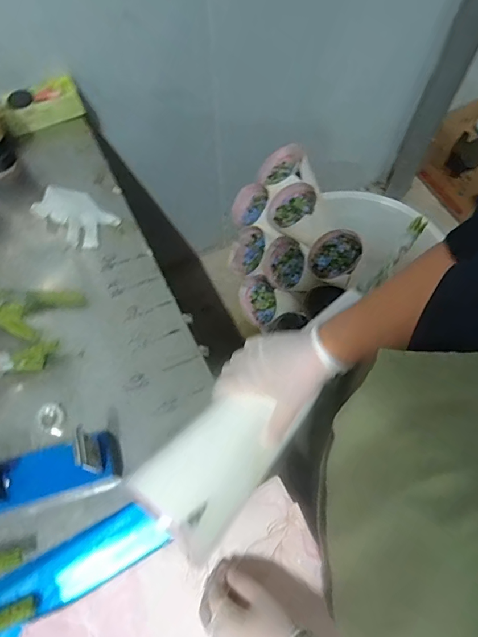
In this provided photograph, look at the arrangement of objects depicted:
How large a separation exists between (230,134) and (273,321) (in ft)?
1.883

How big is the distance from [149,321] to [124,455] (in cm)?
19.6

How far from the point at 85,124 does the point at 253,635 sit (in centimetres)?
81.1

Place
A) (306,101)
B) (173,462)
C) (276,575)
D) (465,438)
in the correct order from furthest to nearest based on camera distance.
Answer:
(306,101) > (173,462) > (276,575) > (465,438)

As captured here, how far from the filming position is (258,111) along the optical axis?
1173mm

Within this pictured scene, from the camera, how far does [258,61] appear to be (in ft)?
3.510

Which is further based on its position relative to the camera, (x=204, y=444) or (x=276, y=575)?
(x=204, y=444)

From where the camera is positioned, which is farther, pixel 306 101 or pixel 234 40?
pixel 306 101

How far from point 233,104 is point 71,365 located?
0.832m

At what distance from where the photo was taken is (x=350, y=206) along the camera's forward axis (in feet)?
3.785

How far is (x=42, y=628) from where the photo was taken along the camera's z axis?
47.2 cm

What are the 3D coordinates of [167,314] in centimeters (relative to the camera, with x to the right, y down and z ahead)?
(-10.8, -0.6, 67.0)

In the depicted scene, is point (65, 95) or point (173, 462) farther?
point (65, 95)

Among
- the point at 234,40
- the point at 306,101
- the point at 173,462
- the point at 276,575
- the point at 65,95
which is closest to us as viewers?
the point at 276,575

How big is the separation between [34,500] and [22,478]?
0.032m

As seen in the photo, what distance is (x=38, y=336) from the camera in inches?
24.16

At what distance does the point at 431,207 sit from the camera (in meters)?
1.534

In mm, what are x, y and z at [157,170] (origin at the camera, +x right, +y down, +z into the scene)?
(-220, -401, 1201)

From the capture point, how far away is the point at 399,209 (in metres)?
1.143

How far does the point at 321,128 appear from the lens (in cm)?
124.9

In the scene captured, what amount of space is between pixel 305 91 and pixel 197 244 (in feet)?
1.752

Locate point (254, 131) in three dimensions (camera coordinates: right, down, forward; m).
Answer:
(0.043, -0.515, 1.213)

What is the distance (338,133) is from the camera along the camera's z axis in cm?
126.3
